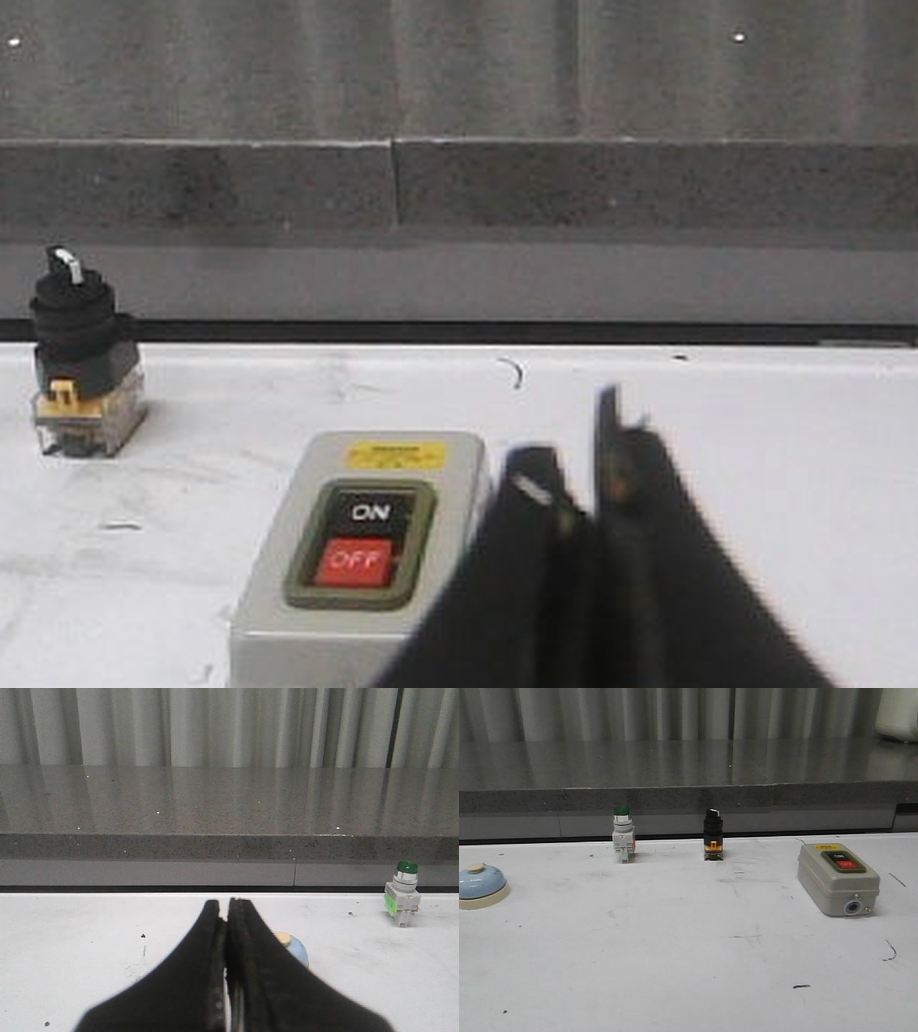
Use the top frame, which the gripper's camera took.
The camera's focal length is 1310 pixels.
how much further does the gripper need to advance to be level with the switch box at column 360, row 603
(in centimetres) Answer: 17.5
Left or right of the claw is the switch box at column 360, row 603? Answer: left
